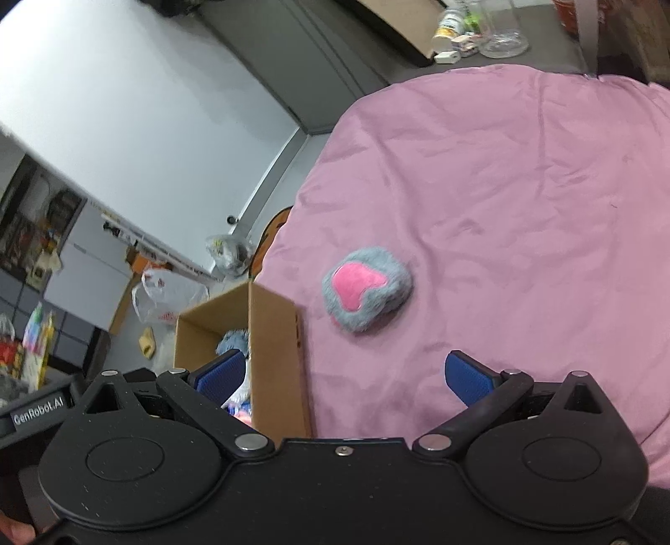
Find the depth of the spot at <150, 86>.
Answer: 36 inches
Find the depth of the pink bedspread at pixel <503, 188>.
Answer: 12 inches
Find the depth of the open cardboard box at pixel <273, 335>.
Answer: 13 inches
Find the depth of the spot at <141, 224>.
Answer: 42 inches
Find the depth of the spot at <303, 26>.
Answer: 36 inches
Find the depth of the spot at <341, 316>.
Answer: 12 inches
